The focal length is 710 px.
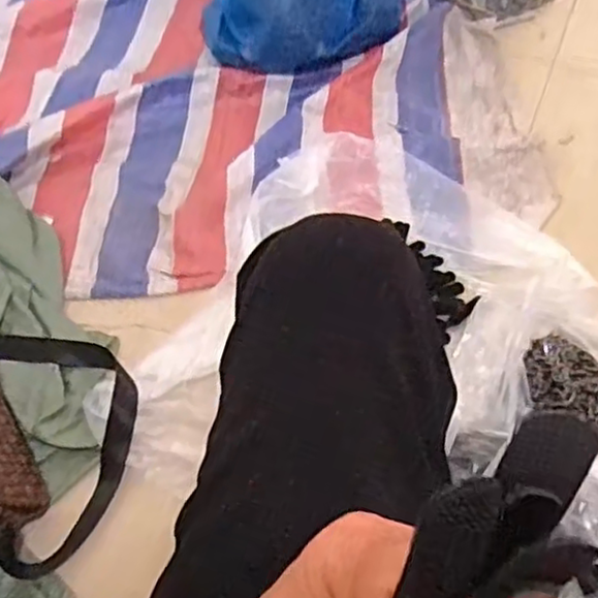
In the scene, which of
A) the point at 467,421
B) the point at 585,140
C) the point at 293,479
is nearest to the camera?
the point at 293,479

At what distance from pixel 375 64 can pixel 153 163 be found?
1.291 ft

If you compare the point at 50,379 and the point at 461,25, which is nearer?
the point at 50,379

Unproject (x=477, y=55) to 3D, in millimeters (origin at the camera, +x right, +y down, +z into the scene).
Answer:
(293, -394, 1180)

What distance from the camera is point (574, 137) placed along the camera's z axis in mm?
1126

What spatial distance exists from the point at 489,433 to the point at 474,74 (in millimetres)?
650

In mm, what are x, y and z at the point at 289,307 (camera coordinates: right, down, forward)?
(-5, 6, 447)

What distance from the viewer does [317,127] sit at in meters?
1.108

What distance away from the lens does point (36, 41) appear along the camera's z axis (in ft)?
4.077

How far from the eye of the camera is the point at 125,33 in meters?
1.289

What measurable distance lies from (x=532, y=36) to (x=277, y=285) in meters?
1.002

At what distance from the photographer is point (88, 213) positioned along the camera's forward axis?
3.568 ft

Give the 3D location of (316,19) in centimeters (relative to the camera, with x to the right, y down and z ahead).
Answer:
(2.9, -42.4, 112.1)

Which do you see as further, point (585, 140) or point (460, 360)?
point (585, 140)

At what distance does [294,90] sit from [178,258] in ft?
1.201

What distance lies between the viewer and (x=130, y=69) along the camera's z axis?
4.070 feet

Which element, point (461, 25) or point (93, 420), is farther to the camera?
point (461, 25)

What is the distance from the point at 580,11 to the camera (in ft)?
4.200

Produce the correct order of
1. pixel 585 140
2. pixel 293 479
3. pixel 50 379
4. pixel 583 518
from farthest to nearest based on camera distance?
pixel 585 140
pixel 50 379
pixel 583 518
pixel 293 479

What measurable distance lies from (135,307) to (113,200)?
20.5cm

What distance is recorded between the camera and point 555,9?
50.55 inches

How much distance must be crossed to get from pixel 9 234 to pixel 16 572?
18.48 inches

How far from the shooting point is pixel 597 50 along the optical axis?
1.223m
